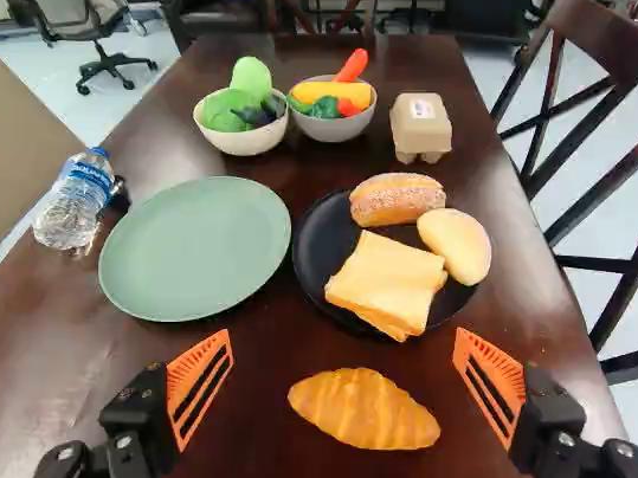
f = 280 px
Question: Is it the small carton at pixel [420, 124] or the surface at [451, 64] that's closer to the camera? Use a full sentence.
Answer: Of the small carton at pixel [420, 124] and the surface at [451, 64], the lower depth value goes to the small carton at pixel [420, 124].

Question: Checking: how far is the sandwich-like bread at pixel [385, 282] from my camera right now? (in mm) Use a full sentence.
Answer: The sandwich-like bread at pixel [385, 282] lies at roughly 308 millimeters from the camera.

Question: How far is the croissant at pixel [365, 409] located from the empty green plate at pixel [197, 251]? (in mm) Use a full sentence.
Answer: As the crow flies, the croissant at pixel [365, 409] to the empty green plate at pixel [197, 251] is 301 millimeters.

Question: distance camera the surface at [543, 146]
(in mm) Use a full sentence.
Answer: The picture puts the surface at [543, 146] at a depth of 1636 millimeters.

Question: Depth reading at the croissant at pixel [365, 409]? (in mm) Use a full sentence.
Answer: Along the camera's viewing axis, the croissant at pixel [365, 409] is 230 millimeters out.

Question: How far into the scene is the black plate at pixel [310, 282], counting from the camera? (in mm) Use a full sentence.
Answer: The distance from the camera to the black plate at pixel [310, 282] comes out to 357 millimeters.

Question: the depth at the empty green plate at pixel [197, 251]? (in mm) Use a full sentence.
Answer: The distance from the camera to the empty green plate at pixel [197, 251] is 405 millimeters.

